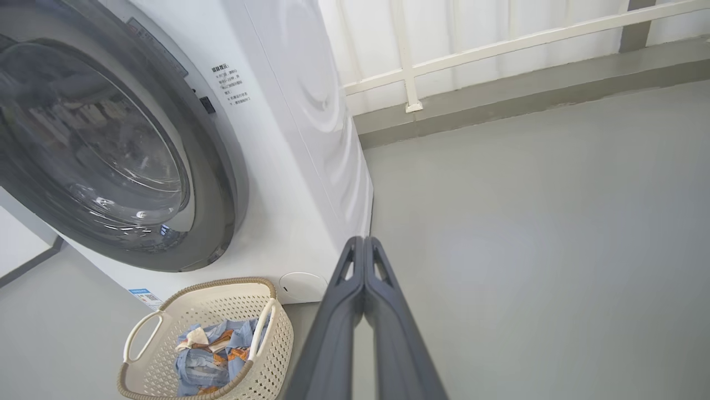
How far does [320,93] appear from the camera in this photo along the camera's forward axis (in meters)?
0.52

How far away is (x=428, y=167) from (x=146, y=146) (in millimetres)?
764

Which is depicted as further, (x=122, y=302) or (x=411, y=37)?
(x=411, y=37)

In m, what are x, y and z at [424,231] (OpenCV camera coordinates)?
(0.173, 0.078, 0.703)

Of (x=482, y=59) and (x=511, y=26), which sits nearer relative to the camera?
(x=511, y=26)

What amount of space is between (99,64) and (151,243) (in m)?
0.31

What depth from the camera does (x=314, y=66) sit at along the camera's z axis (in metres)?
0.51

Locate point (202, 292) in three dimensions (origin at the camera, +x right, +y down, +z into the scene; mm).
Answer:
(-333, 199, 594)

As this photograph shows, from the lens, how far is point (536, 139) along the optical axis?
87.1cm

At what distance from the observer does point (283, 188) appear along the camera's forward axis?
419 mm

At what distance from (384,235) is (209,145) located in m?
0.50

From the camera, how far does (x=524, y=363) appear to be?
1.371 feet

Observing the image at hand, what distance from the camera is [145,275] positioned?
0.61 m

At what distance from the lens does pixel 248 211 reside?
0.46 m

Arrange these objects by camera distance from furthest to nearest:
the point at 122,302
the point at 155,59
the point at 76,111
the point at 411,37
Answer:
1. the point at 411,37
2. the point at 122,302
3. the point at 76,111
4. the point at 155,59

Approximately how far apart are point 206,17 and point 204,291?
1.718 feet

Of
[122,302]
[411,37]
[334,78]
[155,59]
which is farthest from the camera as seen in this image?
[411,37]

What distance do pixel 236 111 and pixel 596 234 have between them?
2.280 feet

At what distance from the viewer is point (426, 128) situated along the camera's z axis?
1.09m

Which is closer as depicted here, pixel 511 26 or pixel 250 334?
pixel 250 334

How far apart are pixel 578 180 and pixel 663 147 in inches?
9.73

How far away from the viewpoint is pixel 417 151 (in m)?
1.03

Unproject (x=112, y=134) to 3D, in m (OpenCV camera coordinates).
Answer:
(-0.408, -0.111, 0.449)
